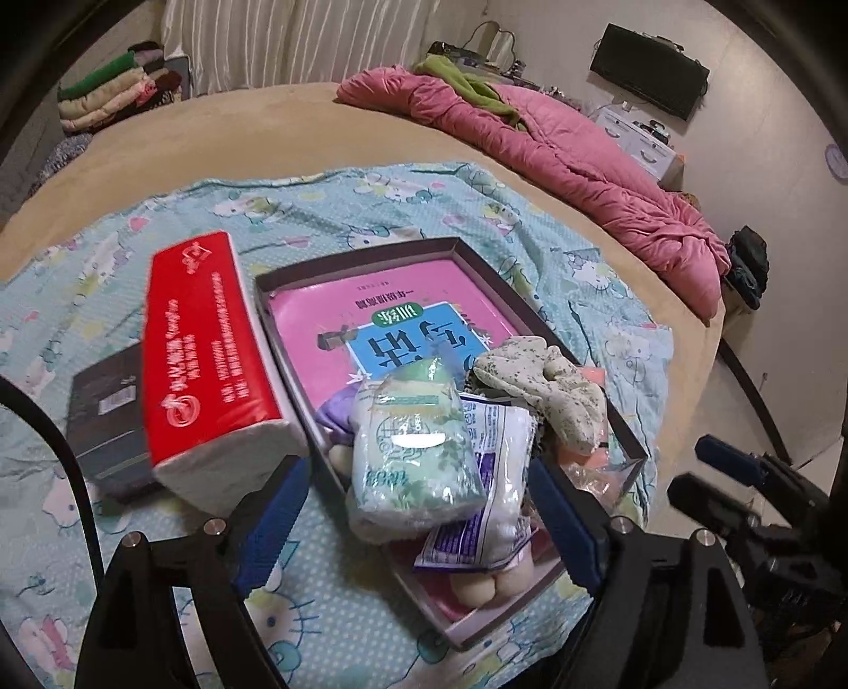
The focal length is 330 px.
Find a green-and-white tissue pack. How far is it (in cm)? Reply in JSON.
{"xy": [414, 451], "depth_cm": 13.8}
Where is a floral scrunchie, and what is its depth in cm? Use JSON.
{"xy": [546, 387], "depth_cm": 17.3}
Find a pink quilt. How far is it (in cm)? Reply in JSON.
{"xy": [557, 159], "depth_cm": 61.1}
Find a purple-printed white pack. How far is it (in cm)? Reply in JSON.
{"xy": [493, 488], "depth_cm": 14.5}
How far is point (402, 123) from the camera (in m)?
0.71
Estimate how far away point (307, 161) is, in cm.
45.3
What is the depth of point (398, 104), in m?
0.73
